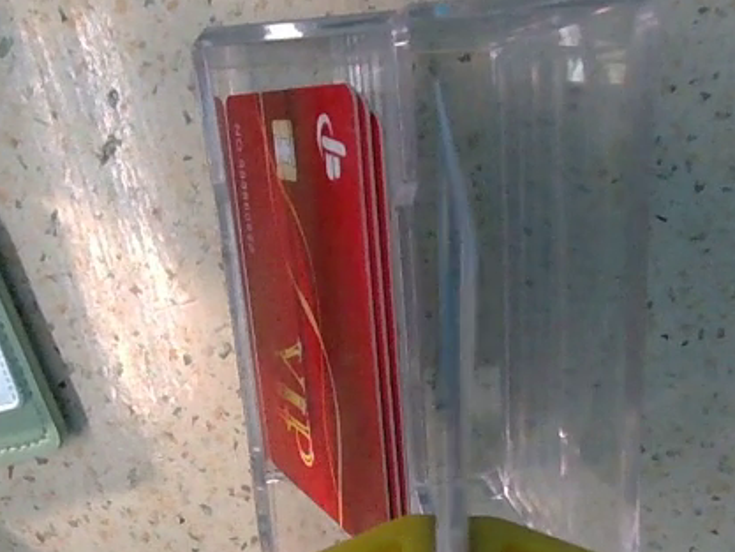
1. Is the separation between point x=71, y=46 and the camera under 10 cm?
No.
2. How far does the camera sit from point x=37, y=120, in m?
Approximately 0.168 m.
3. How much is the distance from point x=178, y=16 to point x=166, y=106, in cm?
Approximately 2.0 cm.
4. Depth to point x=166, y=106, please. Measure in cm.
Approximately 16.1 cm.
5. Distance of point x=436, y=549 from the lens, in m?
Approximately 0.079 m.
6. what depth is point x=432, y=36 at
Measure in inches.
Approximately 5.7 in.
